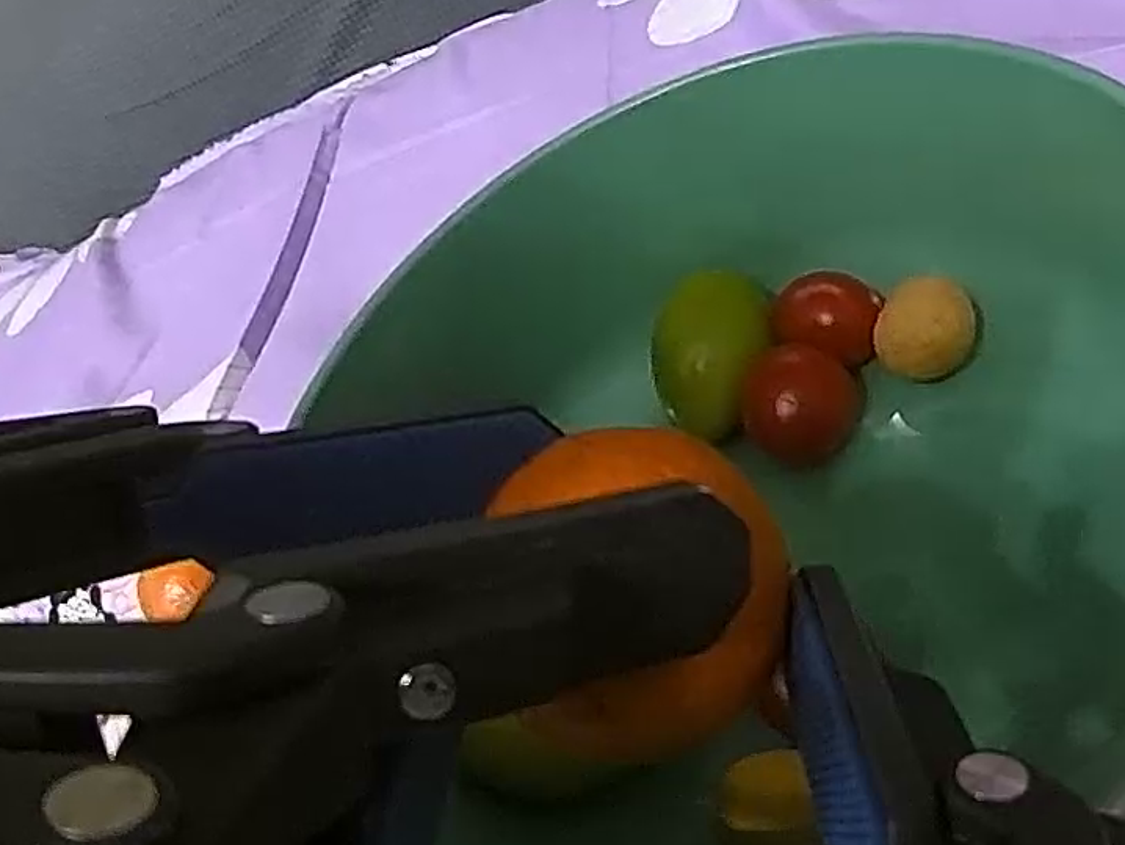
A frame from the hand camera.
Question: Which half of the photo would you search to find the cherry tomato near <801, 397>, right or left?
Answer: right

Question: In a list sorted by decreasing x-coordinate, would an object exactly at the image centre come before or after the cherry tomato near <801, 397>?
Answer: after

